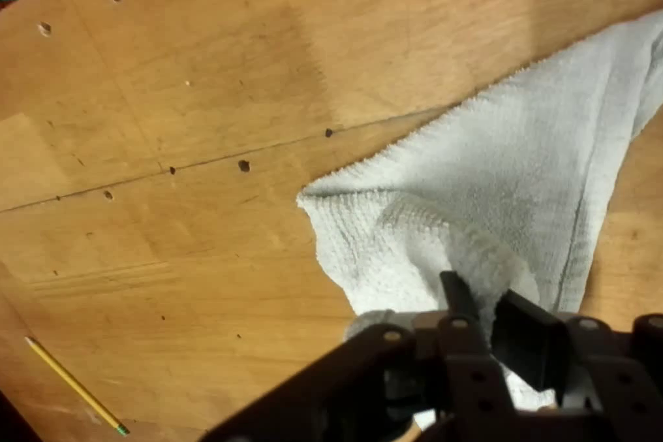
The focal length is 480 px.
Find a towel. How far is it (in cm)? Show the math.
Pixel: (476, 201)
Edges: (500, 81), (590, 262)
Size in the image = √((590 − 500)² + (262 − 81)²) = 202 px
Real size ≈ 11.1 cm
Depth = focal length × real size / size in the image = 480 × 11.1 / 202 = 26.4 cm
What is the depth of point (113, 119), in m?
0.368
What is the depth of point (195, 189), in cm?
37.1
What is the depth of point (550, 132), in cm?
24.1
